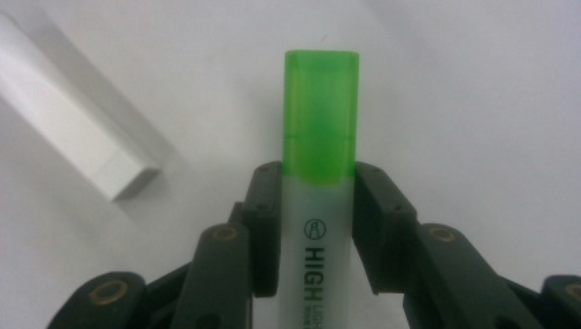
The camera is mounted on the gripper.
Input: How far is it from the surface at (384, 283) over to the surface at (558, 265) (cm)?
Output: Roughly 12.2 cm.
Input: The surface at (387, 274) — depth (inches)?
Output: The surface at (387, 274) sits about 2.9 in away.
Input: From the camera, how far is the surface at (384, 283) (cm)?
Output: It's roughly 7.4 cm from the lens.
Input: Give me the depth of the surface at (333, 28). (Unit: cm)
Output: About 13.9 cm from the camera.
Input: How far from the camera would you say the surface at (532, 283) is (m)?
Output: I'd estimate 0.137 m.
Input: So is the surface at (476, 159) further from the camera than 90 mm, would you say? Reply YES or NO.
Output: YES
